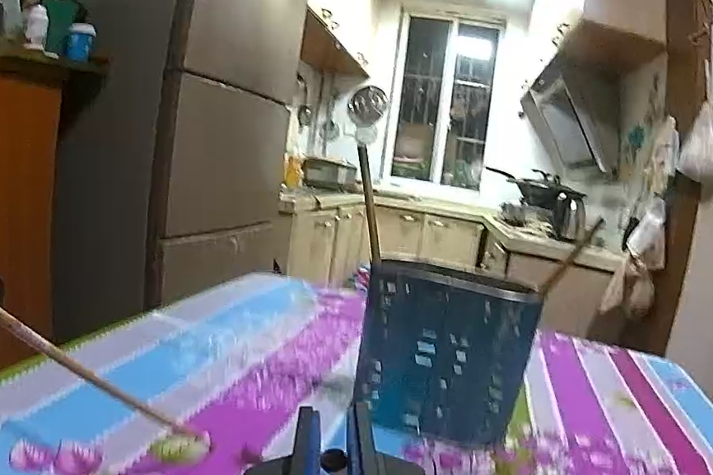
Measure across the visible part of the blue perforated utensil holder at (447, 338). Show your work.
Actual size ≈ 14.2 cm
Opposite edges: (363, 332), (524, 371)
Size in pixels = √((524 - 363)² + (371 - 332)²) = 166 px
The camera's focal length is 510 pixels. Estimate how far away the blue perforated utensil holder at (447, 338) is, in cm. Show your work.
Distance = focal length × actual size / size in pixels = 510 × 14.2 / 166 = 43.6 cm
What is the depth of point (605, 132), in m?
2.10
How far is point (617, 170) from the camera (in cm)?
210.0
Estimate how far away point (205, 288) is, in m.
1.18
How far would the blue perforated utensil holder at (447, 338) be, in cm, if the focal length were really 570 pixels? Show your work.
Distance = focal length × actual size / size in pixels = 570 × 14.2 / 166 = 48.8 cm
